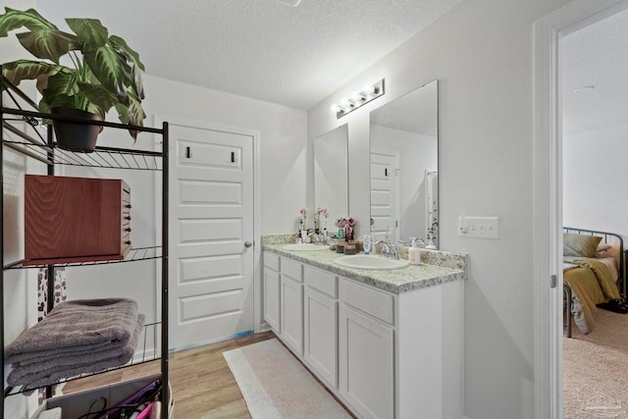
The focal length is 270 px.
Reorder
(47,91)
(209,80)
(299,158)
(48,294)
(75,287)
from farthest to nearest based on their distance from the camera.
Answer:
1. (299,158)
2. (209,80)
3. (75,287)
4. (48,294)
5. (47,91)

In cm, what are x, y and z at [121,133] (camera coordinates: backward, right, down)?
(-225, -164, -64)

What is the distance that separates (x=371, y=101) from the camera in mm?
2252

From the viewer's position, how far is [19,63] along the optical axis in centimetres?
84

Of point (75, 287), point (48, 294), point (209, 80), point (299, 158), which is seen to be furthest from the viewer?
point (299, 158)

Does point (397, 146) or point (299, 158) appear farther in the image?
point (299, 158)

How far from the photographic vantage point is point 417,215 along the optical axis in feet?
6.20

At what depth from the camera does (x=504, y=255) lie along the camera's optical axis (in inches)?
54.8

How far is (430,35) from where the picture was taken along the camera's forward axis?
5.74 ft

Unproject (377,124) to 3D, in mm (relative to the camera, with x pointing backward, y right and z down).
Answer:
(-2215, 528, -712)

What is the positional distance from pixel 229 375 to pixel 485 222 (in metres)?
2.09

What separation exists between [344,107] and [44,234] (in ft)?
7.54

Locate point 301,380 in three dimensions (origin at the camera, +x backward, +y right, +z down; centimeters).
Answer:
(-196, -9, 126)

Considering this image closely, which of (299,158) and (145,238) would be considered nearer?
(145,238)

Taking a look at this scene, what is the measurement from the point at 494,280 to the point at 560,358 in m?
0.41

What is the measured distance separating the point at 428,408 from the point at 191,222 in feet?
7.48

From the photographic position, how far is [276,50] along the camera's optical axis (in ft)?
6.63

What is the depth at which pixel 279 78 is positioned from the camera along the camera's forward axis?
2.44 meters

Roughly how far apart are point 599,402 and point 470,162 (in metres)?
1.75

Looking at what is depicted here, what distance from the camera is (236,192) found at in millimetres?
2729

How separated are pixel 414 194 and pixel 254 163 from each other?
168cm

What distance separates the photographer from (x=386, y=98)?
211 centimetres
